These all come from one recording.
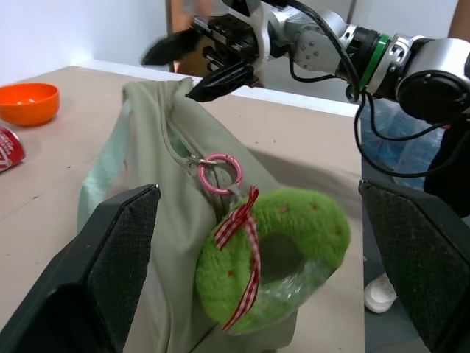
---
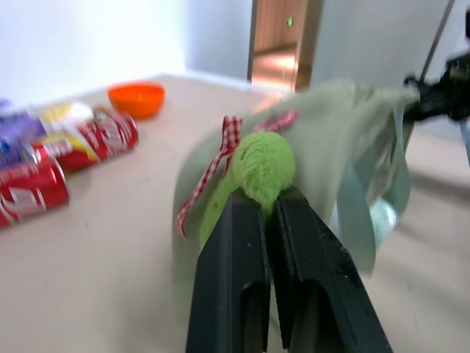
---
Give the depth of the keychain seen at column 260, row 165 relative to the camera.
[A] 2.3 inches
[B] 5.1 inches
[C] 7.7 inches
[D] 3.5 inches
[D]
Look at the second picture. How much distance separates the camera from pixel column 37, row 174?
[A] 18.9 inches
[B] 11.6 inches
[B]
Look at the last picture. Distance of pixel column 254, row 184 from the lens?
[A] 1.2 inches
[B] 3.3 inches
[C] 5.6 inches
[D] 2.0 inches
[B]
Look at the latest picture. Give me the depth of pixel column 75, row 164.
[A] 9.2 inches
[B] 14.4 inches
[B]
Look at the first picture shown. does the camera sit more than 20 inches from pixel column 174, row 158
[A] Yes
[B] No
[B]
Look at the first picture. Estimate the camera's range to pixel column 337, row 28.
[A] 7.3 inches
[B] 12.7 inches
[B]
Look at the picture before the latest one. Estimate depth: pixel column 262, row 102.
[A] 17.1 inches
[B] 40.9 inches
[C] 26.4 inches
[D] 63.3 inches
[C]
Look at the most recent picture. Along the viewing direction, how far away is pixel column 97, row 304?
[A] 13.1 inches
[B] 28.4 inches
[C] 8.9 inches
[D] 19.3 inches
[C]
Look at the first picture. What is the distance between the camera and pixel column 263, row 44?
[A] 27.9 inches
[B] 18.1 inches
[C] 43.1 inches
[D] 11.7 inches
[D]
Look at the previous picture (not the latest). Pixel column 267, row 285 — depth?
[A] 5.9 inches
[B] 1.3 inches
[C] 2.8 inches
[A]
